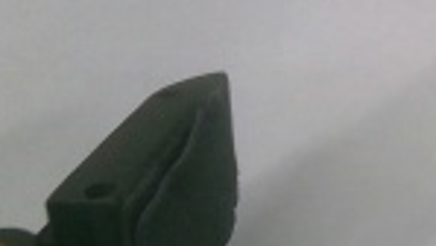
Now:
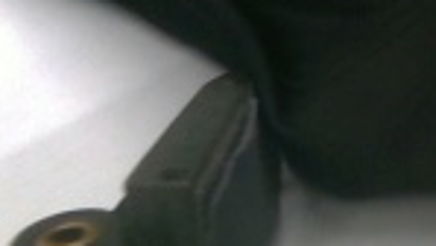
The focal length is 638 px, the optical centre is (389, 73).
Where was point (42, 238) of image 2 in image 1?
on the gripper
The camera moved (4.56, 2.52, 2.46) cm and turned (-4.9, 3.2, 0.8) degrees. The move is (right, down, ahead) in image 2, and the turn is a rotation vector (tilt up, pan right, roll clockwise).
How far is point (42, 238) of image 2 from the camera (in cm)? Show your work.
In image 1: it moves with the camera, so can't triangulate
Estimated depth ~ 6.3 cm
